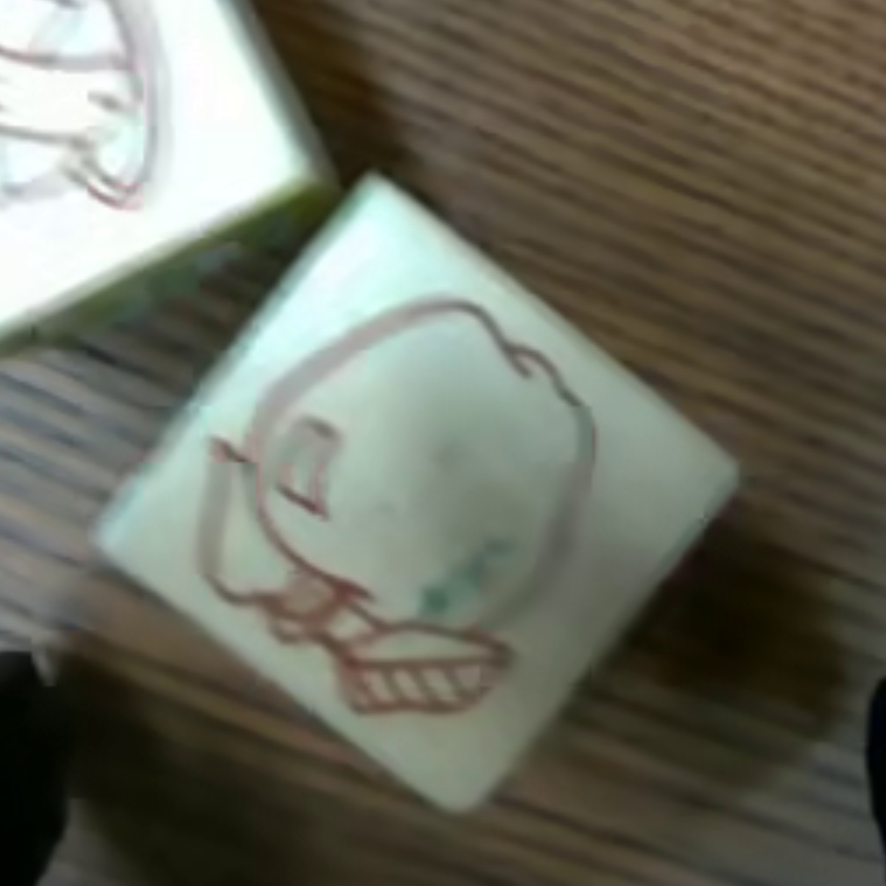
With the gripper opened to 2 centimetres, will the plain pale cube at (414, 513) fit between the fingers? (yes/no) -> No
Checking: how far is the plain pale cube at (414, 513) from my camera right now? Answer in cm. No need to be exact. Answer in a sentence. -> It's roughly 7 centimetres from the lens.
